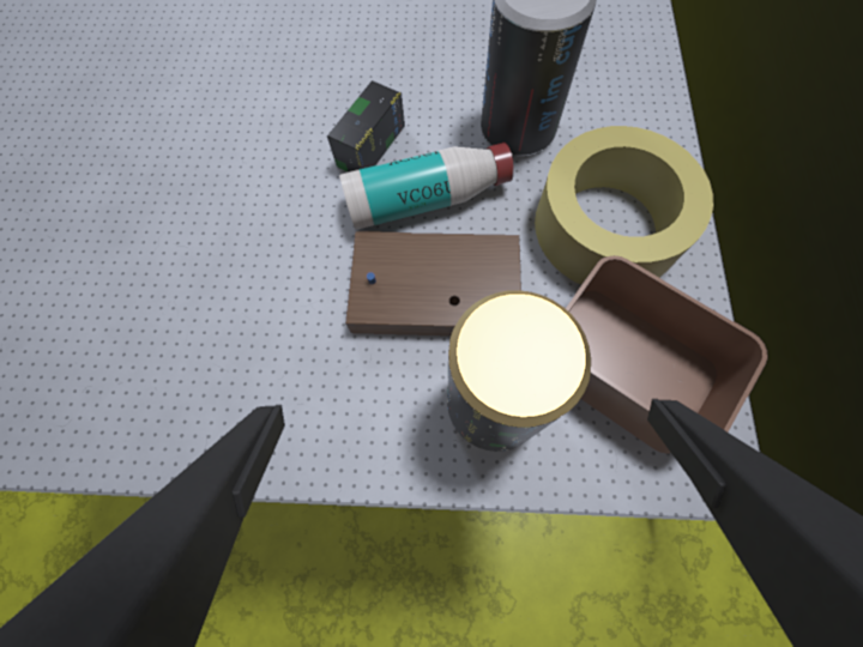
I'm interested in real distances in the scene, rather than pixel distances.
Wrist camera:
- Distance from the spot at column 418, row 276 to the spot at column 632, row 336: 16.1 centimetres
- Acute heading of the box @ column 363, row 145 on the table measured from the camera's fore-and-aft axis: 34°
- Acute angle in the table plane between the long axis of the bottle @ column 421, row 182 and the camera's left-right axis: 16°
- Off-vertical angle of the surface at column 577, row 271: 0°
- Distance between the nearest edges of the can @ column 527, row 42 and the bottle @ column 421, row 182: 1.1 centimetres
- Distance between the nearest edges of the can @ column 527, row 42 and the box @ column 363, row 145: 6.6 centimetres
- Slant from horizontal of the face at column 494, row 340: 0°
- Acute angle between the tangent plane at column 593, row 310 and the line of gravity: 90°
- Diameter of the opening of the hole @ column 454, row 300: 0.8 centimetres
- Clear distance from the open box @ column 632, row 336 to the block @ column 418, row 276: 1.7 centimetres
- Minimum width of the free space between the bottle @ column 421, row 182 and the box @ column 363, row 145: 1.1 centimetres
